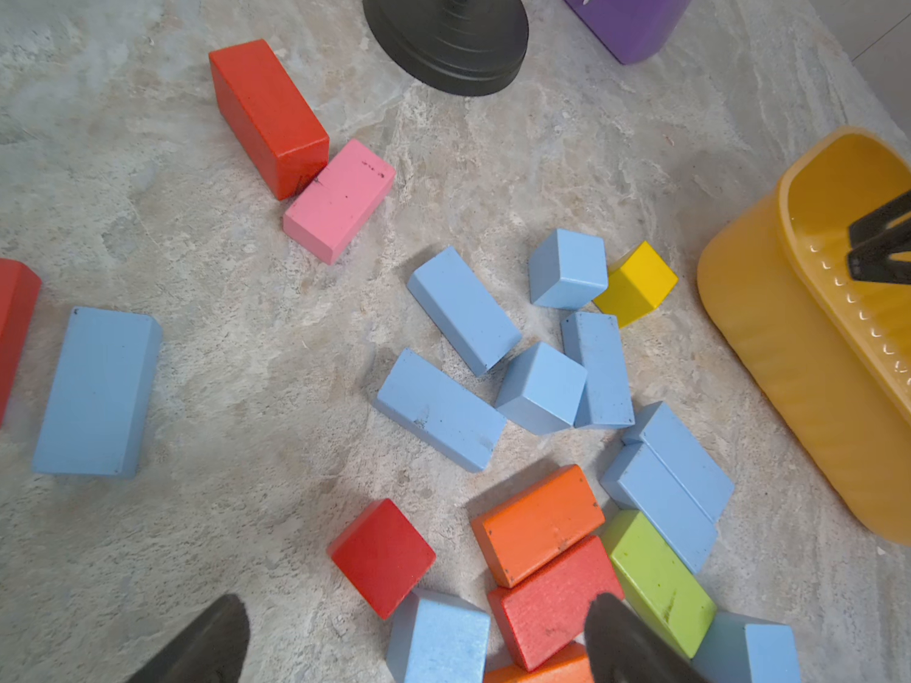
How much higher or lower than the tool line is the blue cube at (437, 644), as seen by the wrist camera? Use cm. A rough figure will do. down: 6
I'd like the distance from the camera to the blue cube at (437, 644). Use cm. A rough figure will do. 15
